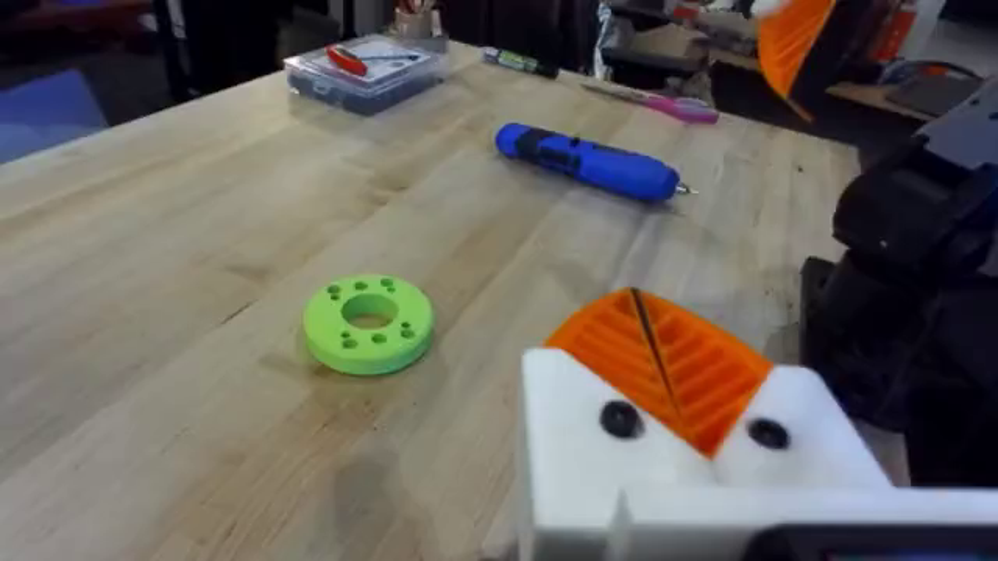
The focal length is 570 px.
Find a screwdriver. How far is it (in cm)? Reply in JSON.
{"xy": [588, 161], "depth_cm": 60.8}
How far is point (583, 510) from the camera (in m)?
0.094
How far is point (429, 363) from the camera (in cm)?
38.9
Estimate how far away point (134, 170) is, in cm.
53.9
